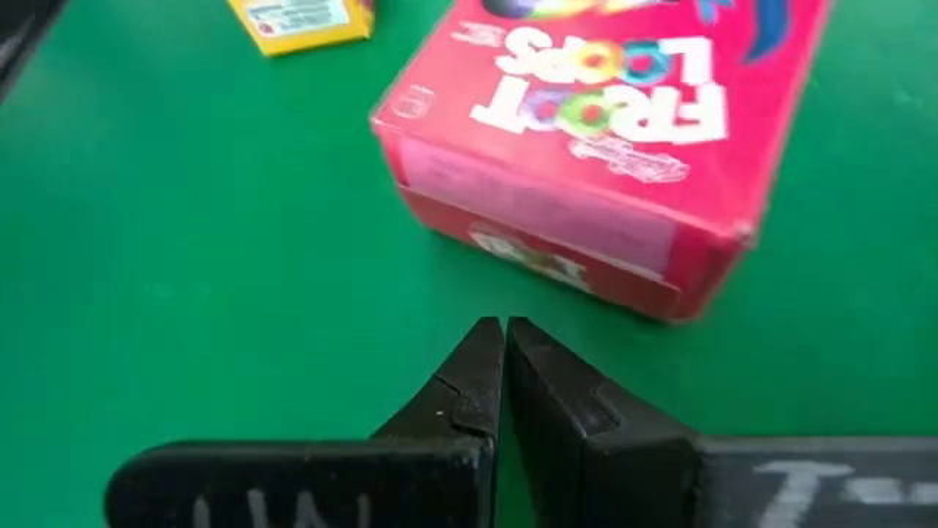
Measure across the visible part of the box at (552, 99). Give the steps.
True size ≈ 7.2 cm
Edge pixels: (415, 55), (774, 170)
Size in the image = √((774 - 415)² + (170 - 55)²) = 377 px
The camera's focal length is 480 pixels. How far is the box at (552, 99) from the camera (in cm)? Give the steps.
Distance from the camera = focal length · true size / size in the image = 480 · 7.2 / 377 = 9.2 cm
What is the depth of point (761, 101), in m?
0.081
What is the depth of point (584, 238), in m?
0.092
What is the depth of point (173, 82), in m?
0.192
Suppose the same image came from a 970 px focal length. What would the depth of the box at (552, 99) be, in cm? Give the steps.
Distance from the camera = focal length · true size / size in the image = 970 · 7.2 / 377 = 18.5 cm
